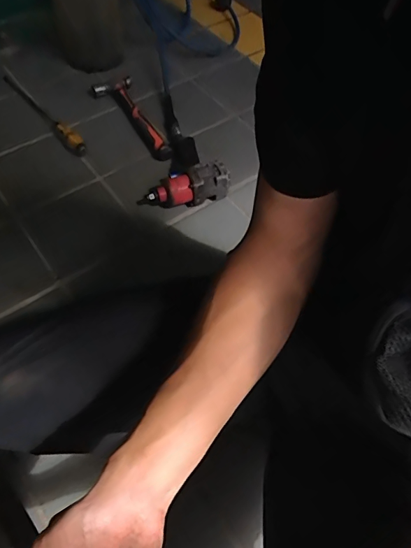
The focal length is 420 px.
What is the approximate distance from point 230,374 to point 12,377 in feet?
0.754

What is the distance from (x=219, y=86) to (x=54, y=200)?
0.574m

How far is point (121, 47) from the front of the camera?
3.728ft

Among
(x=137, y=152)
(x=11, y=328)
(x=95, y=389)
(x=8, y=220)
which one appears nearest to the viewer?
(x=95, y=389)

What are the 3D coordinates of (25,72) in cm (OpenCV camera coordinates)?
(-48.7, -54.6, 112.4)

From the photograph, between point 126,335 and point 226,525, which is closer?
point 126,335

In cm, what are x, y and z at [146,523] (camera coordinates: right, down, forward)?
(-4.2, 17.8, 29.6)

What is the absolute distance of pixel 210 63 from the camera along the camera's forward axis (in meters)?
1.213

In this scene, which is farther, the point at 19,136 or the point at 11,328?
the point at 19,136

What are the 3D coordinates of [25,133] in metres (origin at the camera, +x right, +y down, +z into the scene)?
(-0.548, -0.429, 1.264)

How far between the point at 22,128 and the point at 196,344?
1165 mm

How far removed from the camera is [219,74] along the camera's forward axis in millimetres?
1190

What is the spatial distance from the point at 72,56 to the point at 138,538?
117.7cm

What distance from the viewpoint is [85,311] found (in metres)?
0.450

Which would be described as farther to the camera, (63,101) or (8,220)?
(63,101)

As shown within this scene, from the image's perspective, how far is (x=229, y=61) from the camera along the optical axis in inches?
48.35

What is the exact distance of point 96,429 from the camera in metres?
0.439

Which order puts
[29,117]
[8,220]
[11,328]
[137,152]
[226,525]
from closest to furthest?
[226,525]
[11,328]
[8,220]
[137,152]
[29,117]

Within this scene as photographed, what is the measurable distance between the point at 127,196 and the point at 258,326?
67.1 centimetres

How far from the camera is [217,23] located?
4.292ft

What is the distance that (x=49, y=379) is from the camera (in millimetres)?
414

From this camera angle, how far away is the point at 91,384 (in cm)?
42.2

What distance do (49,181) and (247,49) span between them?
0.699 metres
